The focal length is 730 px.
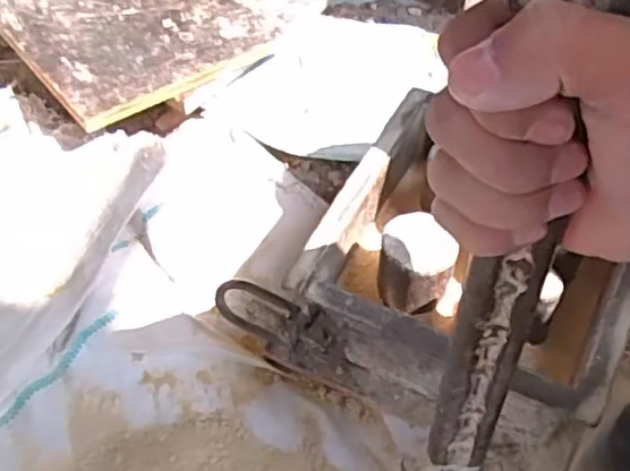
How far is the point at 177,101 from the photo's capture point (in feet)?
2.404

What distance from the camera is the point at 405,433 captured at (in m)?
0.579

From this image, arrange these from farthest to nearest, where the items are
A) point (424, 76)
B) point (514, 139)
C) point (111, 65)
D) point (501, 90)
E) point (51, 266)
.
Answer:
point (424, 76), point (111, 65), point (51, 266), point (514, 139), point (501, 90)

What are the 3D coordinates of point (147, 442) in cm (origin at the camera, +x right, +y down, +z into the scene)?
(-12.8, 16.0, 56.6)

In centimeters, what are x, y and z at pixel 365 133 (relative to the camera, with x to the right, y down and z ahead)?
(5.4, -10.7, 76.4)

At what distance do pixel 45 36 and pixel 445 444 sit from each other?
585mm

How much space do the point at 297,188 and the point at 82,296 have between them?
22.3 centimetres

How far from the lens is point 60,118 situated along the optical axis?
0.740 m

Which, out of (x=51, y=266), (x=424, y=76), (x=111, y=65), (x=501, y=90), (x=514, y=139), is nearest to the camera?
(x=501, y=90)

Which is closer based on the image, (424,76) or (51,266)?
(51,266)

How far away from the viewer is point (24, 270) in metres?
0.650

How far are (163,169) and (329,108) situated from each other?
195mm

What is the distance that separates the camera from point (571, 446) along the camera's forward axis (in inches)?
21.33

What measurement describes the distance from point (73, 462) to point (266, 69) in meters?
0.434

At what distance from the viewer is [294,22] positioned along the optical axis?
82.0 cm

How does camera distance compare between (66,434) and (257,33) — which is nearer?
(66,434)

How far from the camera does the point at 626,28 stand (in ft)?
0.580

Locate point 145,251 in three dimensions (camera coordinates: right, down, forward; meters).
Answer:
(-0.155, 0.016, 0.681)

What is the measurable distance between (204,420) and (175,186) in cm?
22.9

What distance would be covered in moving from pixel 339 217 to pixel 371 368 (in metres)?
0.128

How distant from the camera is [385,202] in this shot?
625 millimetres

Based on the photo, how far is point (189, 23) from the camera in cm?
77.3
